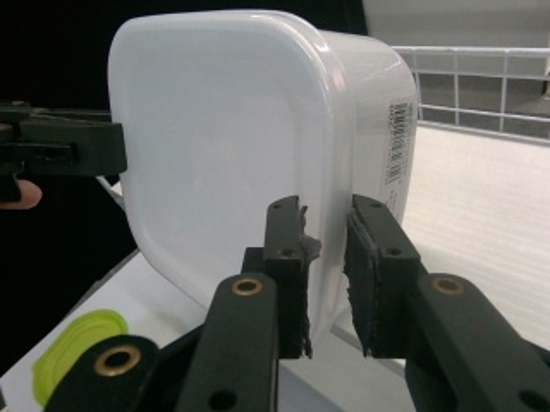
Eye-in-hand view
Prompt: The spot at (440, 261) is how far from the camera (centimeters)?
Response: 16.9 centimeters.

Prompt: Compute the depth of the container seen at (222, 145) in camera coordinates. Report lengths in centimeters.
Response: 15.0 centimeters.

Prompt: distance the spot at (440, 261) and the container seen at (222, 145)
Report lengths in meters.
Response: 0.111 meters.

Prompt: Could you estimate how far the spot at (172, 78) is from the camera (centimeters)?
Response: 15.7 centimeters.

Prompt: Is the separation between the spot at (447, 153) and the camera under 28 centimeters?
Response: Yes.

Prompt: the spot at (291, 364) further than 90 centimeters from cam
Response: No.

